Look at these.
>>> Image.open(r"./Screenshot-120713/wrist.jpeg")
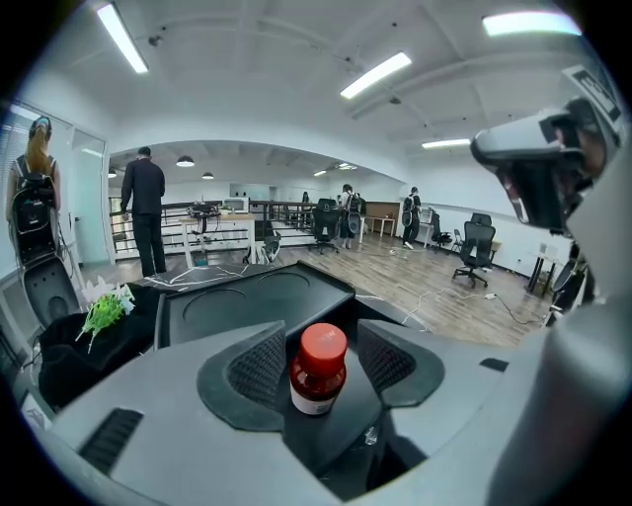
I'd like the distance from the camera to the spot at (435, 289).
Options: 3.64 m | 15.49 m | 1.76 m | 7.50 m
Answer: 1.76 m
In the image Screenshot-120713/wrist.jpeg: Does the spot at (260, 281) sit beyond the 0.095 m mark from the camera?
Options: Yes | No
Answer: Yes
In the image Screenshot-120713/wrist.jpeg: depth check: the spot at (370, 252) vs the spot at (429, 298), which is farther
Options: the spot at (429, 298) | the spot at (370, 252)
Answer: the spot at (370, 252)
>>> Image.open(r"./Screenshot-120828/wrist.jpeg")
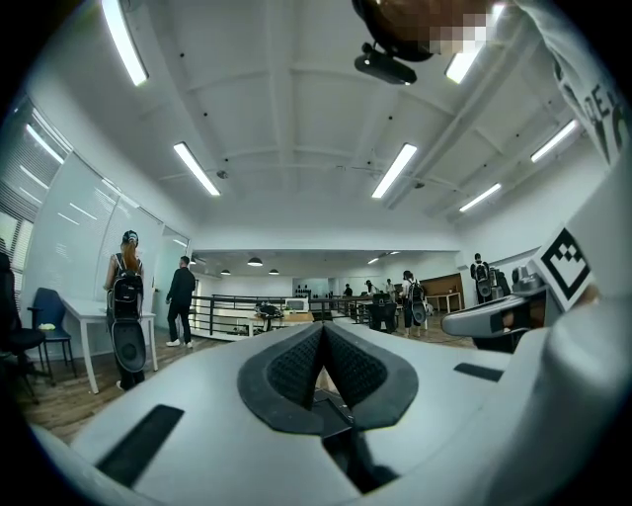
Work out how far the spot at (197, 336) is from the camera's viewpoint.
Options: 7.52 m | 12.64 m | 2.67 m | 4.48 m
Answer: 2.67 m
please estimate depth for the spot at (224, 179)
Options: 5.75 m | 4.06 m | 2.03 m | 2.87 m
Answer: 2.87 m
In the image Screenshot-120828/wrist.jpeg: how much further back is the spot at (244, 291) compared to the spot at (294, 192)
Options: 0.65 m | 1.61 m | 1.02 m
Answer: 1.02 m
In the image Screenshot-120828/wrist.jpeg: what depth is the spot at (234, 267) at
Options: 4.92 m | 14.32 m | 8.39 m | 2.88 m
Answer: 4.92 m
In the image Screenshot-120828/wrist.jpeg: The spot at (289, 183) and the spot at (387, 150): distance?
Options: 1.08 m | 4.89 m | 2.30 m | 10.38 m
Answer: 2.30 m
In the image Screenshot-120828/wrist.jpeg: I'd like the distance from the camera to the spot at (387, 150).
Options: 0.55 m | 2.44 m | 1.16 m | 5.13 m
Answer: 2.44 m
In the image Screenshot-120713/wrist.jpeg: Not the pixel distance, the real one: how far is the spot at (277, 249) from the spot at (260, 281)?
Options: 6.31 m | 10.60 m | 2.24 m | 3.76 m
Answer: 2.24 m
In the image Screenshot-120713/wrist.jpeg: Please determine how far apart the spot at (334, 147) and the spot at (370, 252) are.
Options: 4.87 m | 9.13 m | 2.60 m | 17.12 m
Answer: 2.60 m
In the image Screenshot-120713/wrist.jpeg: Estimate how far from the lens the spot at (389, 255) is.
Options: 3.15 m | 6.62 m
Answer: 3.15 m
